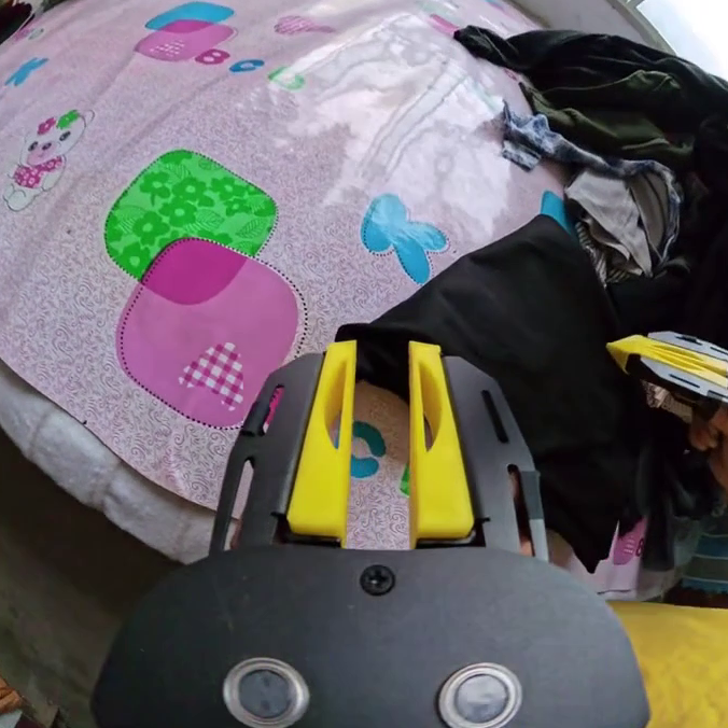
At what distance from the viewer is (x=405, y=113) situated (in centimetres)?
36.6

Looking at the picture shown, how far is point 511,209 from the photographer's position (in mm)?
412

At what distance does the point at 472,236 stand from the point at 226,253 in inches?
12.14

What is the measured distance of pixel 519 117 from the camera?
1.421 feet

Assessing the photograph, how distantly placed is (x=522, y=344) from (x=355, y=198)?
25.8cm

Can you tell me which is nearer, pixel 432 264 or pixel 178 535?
pixel 178 535

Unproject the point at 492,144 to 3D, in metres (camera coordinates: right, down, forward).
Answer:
(0.230, -0.388, 0.424)

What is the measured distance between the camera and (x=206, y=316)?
24.8cm

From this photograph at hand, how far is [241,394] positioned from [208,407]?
1.22 inches

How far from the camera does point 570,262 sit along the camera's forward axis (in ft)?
1.175

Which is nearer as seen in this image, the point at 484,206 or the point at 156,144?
the point at 156,144

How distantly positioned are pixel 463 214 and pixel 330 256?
0.700 ft

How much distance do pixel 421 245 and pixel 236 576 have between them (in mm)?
358

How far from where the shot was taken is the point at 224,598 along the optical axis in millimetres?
44

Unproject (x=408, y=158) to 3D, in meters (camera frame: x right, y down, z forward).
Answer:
(0.061, -0.278, 0.352)

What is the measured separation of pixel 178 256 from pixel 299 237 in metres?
0.122

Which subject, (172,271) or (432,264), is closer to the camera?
(172,271)

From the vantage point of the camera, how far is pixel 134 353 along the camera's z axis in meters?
0.227

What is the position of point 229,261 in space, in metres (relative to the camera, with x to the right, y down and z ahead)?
(-0.128, -0.096, 0.261)

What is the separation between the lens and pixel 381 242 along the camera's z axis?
0.318 meters

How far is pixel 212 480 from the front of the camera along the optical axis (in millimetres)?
233
